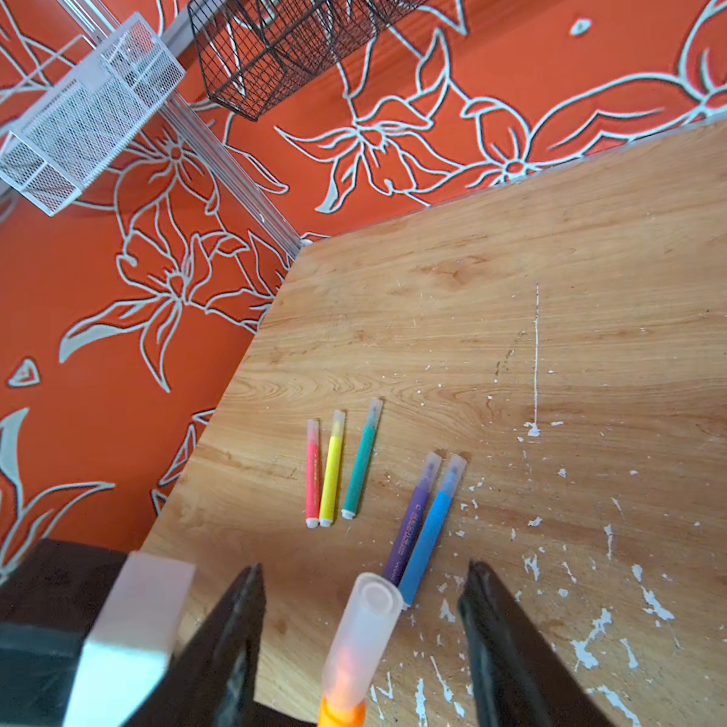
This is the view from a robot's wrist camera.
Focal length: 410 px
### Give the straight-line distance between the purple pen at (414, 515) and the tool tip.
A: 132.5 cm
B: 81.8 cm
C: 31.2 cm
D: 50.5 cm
C

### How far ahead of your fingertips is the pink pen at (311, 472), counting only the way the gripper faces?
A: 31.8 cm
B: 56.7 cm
A

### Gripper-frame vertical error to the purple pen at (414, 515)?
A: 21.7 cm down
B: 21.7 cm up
A

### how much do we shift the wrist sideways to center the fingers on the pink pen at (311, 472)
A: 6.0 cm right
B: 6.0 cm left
B

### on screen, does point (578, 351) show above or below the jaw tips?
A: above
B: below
A

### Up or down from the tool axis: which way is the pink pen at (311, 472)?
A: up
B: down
B

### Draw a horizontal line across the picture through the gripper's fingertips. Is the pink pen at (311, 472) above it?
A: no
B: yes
B

